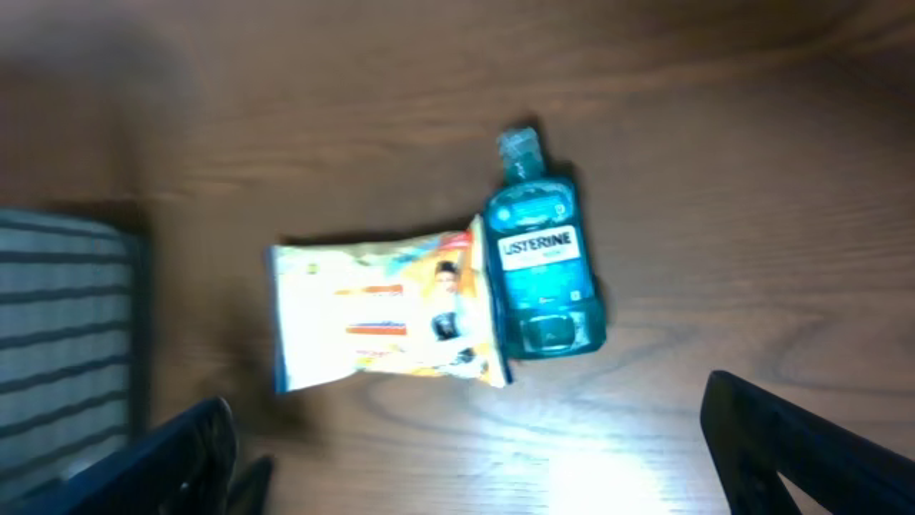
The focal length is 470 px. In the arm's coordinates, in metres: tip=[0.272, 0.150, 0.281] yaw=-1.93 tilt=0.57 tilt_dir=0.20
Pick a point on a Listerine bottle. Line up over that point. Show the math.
Listerine bottle: at (551, 319)
Going straight down, the gripper lands at: (567, 320)
Gap right in the picture ≈ -0.012 m
Gap up in the picture ≈ 0.000 m
Picture right, in the arm's axes = (cos(yaw), sin(yaw)) = (cos(-1.93), sin(-1.93)) = (-0.352, -0.936)
Picture up, in the arm's axes = (-sin(yaw), cos(yaw)) = (0.936, -0.352)
Move = gap right × picture right + gap up × picture up = -0.012 × (-0.352, -0.936) + 0.000 × (0.936, -0.352) = (0.004, 0.011) m
Target = tip + move = (0.272, 0.150) + (0.004, 0.011) = (0.276, 0.161) m
Distance to move = √(0.004² + 0.011²) = 0.012 m
Lined up before moving (within 0.02 m)? 0.012 < 0.02, so yes
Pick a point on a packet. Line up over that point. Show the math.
Packet: at (382, 302)
Going straight down, the gripper lands at: (567, 320)
Gap right in the picture ≈ -0.142 m
Gap up in the picture ≈ 0.010 m
Picture right, in the arm's axes = (cos(yaw), sin(yaw)) = (cos(-1.93), sin(-1.93)) = (-0.352, -0.936)
Picture up, in the arm's axes = (-sin(yaw), cos(yaw)) = (0.936, -0.352)
Move = gap right × picture right + gap up × picture up = -0.142 × (-0.352, -0.936) + 0.010 × (0.936, -0.352) = (0.059, 0.129) m
Target = tip + move = (0.272, 0.150) + (0.059, 0.129) = (0.331, 0.279) m
Distance to move = √(0.059² + 0.129²) = 0.142 m
Lined up before moving (within 0.02 m)? 0.142 ≥ 0.02, so no
